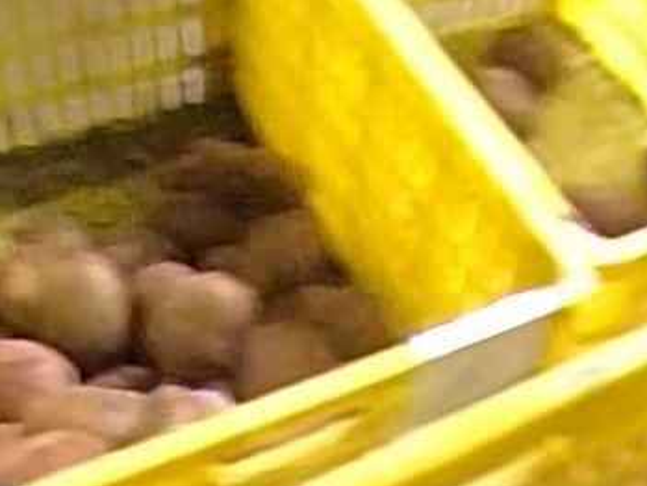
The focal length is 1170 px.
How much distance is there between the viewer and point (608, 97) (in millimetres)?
1125

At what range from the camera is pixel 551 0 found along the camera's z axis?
3.901 feet

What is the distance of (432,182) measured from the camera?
0.760 m

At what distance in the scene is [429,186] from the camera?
766 mm

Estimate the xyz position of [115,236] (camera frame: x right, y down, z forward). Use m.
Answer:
(-0.171, -0.006, 0.993)

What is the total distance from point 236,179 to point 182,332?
251 mm

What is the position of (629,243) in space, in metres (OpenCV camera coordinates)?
(0.174, 0.001, 0.656)

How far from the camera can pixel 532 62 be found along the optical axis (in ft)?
3.693

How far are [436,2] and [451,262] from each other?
1.334ft

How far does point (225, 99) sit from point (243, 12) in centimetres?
10.3

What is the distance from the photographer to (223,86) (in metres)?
1.036

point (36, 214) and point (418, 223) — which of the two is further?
point (36, 214)

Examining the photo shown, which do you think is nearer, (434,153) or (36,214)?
(434,153)

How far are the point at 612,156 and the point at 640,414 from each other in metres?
0.620

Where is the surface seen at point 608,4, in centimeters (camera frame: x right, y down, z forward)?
(29.2, -24.4, 117.2)

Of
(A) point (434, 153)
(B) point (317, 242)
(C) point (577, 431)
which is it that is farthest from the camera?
(B) point (317, 242)

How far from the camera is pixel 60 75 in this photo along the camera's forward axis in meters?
0.969

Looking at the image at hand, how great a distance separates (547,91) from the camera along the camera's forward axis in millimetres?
1111

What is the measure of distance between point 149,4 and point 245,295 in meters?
0.299

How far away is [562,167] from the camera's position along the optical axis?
1.053 m

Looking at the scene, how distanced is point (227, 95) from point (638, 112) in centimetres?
40.3

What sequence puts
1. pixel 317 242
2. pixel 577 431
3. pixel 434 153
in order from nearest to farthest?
pixel 577 431 → pixel 434 153 → pixel 317 242

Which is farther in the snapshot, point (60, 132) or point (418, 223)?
point (60, 132)
